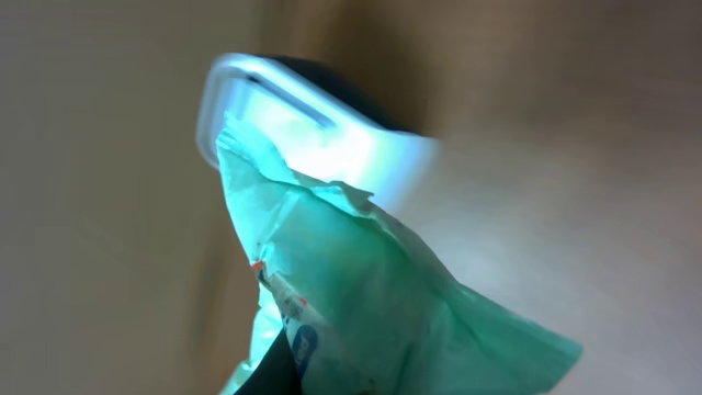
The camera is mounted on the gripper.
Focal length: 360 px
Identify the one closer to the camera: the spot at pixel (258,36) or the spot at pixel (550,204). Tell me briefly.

Looks like the spot at pixel (550,204).

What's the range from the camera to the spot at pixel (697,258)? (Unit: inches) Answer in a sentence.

It's 7 inches away.

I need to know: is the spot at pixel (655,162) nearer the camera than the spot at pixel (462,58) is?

Yes

